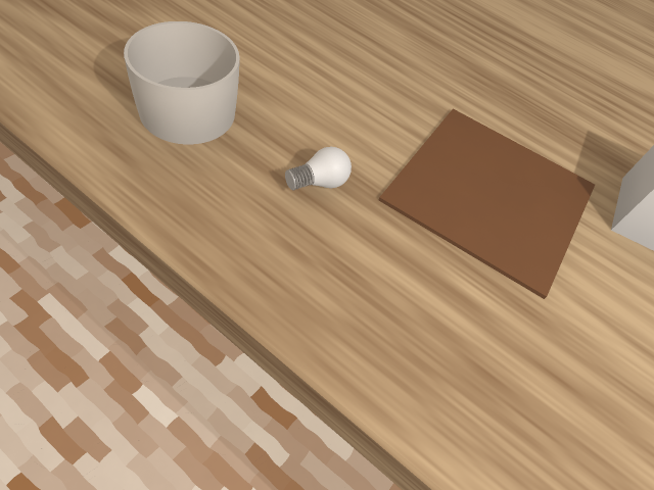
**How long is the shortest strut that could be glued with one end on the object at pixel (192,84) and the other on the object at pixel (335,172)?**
Roughly 5.1 cm.

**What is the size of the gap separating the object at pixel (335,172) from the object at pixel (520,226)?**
Roughly 2.1 cm.

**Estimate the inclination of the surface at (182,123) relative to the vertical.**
Roughly 4 deg.

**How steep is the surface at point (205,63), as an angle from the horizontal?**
Roughly 86 deg.

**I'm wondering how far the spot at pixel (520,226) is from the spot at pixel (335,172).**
Roughly 11.4 cm.

